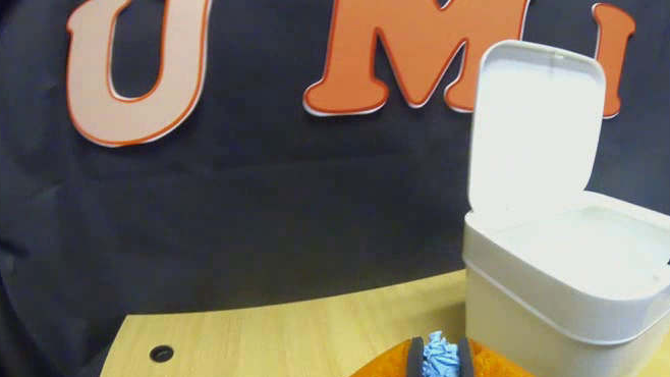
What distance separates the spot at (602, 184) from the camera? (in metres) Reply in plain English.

Its depth is about 0.508 metres.

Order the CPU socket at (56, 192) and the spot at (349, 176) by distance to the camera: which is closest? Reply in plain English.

I can't find the CPU socket in this picture.

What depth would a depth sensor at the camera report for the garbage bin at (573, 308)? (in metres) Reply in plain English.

About 0.160 metres.

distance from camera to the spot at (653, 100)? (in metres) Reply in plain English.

Depth: 0.425 metres.

